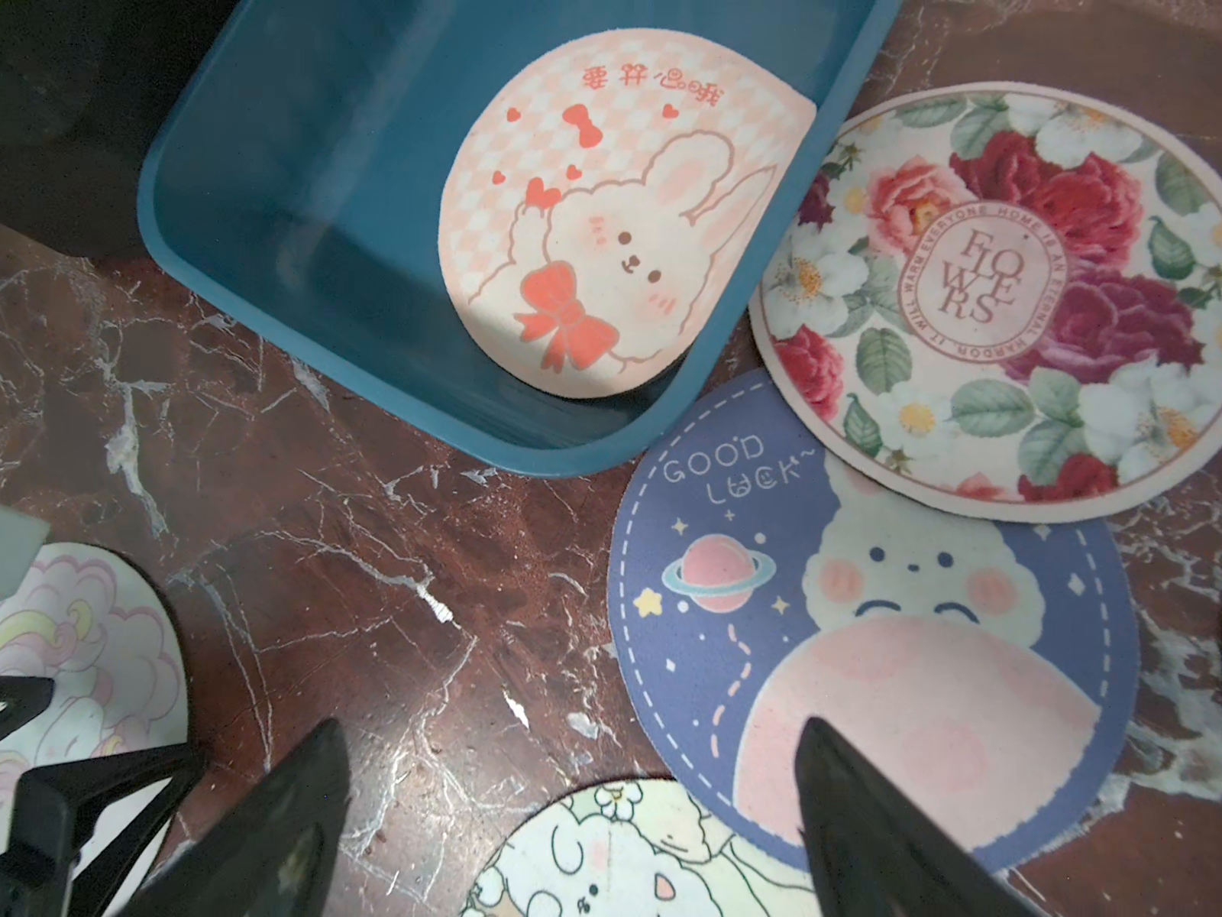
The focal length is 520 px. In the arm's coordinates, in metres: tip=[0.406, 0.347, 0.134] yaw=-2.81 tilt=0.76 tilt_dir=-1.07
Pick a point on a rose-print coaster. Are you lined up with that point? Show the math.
Rose-print coaster: pixel (1016, 310)
Where the gripper would land if lowered straight down: (615, 672)
Error right in the picture ≈ 0.161 m
Error up in the picture ≈ 0.129 m
Picture right, in the arm's axes = (cos(yaw), sin(yaw)) = (cos(-2.81), sin(-2.81)) = (-0.946, -0.326)
Picture up, in the arm's axes = (-sin(yaw), cos(yaw)) = (0.326, -0.946)
Move = error right × picture right + error up × picture up = 0.161 × (-0.946, -0.326) + 0.129 × (0.326, -0.946) = (-0.110, -0.175) m
New position = tip + move = (0.406, 0.347) + (-0.110, -0.175) = (0.296, 0.172) m
Length of the move = √((-0.110)² + (-0.175)²) = 0.207 m
Lined up (within 0.02 m)? 0.207 ≥ 0.02, so no
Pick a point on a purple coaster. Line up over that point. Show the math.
Purple coaster: pixel (806, 597)
Where the gripper would land if lowered straight down: (615, 672)
Error right in the picture ≈ 0.074 m
Error up in the picture ≈ 0.027 m
Picture right, in the arm's axes = (cos(yaw), sin(yaw)) = (cos(-2.81), sin(-2.81)) = (-0.946, -0.326)
Picture up, in the arm's axes = (-sin(yaw), cos(yaw)) = (0.326, -0.946)
Move = error right × picture right + error up × picture up = 0.074 × (-0.946, -0.326) + 0.027 × (0.326, -0.946) = (-0.061, -0.050) m
New position = tip + move = (0.406, 0.347) + (-0.061, -0.050) = (0.345, 0.297) m
Length of the move = √((-0.061)² + (-0.050)²) = 0.079 m
Lined up before moving (within 0.02 m)? 0.079 ≥ 0.02, so no
